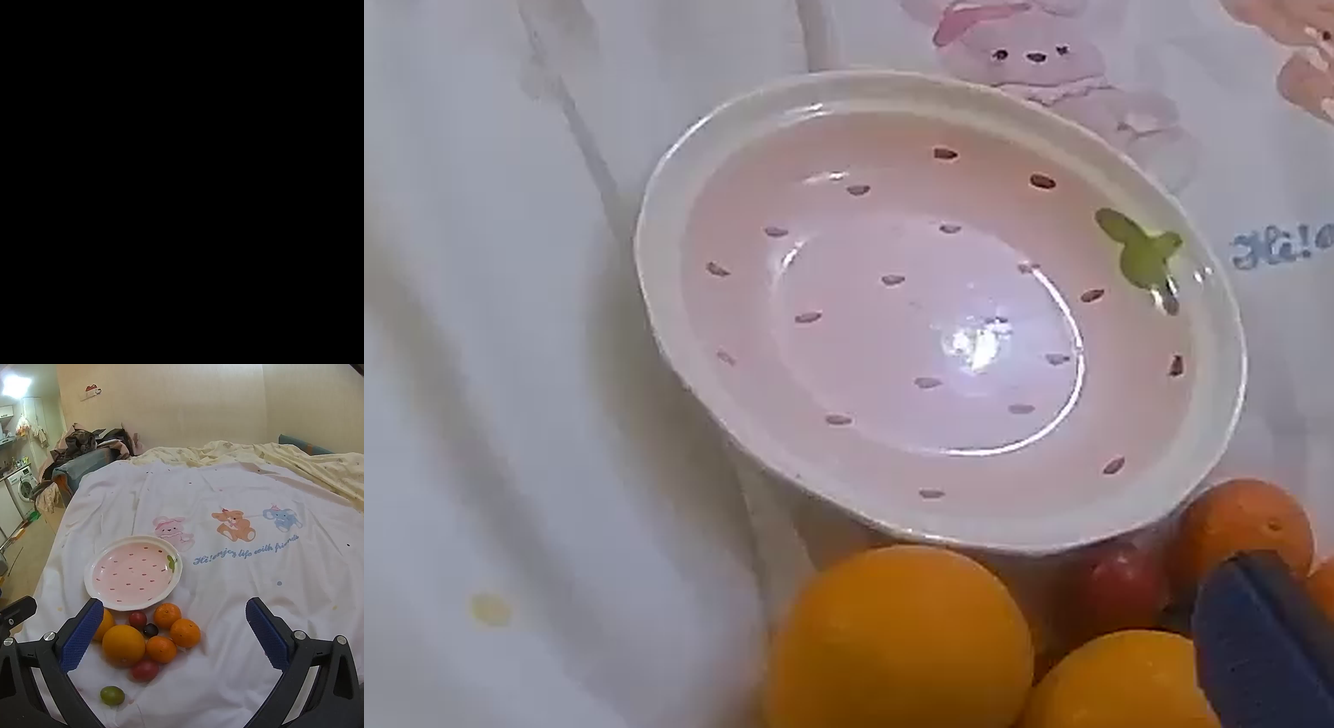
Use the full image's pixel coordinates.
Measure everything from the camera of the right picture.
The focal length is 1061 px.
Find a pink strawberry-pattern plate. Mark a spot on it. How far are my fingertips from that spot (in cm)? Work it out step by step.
Where the fingertips would meet: at (745, 527), depth ≈ 13.1 cm
Pink strawberry-pattern plate: at (938, 318), depth ≈ 34.2 cm
Forward = object depth − fingertip depth = 34.2 − 13.1 = 21.1 cm
Right of the fingertips ≈ 6.3 cm
Down from the fingertips ≈ -1.3 cm
Distance = √(forward² + right² + down²) = √(21.1² + 6.3² + (-1.3)²) = 22.1 cm
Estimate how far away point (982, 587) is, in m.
0.225
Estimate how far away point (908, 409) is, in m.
0.314
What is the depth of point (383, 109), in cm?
33.0
